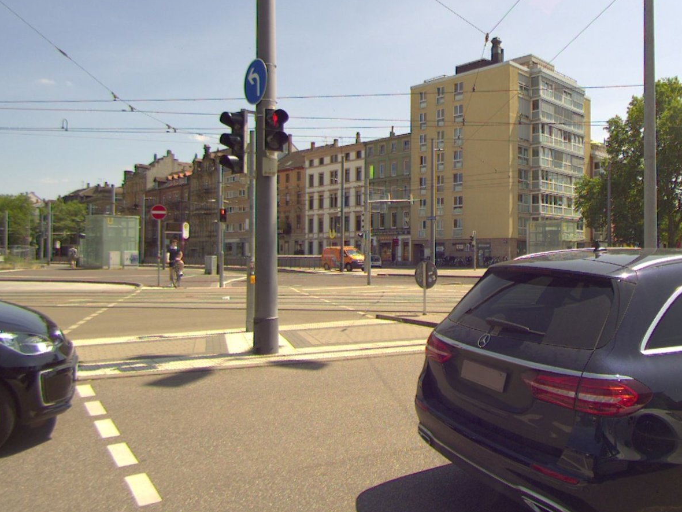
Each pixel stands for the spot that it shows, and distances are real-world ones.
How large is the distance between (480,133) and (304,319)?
58.3m

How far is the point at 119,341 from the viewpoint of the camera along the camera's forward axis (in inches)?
365

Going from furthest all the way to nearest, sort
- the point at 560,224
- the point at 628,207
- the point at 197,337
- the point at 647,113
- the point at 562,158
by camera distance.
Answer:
the point at 562,158 > the point at 628,207 > the point at 560,224 > the point at 647,113 > the point at 197,337

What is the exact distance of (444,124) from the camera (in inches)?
2753

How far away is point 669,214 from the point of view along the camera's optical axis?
6077 centimetres

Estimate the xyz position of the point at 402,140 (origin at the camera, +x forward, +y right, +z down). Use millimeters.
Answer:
(76167, 8318, -14934)

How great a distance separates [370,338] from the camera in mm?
8812

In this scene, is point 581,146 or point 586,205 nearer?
point 586,205

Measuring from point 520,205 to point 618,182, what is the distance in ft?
37.5

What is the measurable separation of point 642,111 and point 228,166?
7.89 meters

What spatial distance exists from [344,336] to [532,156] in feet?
202

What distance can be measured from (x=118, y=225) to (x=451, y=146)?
3840 cm

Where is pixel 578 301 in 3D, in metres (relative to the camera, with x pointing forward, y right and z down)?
(2.37, 1.03, 0.19)

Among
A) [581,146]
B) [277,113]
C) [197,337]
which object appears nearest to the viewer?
[277,113]

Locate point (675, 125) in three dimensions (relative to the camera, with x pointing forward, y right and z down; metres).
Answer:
(49.93, 31.76, -11.93)

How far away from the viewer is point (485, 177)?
213 feet

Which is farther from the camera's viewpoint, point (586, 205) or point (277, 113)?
point (586, 205)

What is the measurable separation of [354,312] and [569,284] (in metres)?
10.6

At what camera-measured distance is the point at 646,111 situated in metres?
10.3

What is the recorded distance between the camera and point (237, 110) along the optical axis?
774 cm

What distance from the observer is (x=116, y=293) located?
62.8 feet

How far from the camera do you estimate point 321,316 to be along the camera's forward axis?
1248cm

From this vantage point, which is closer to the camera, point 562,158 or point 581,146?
point 562,158
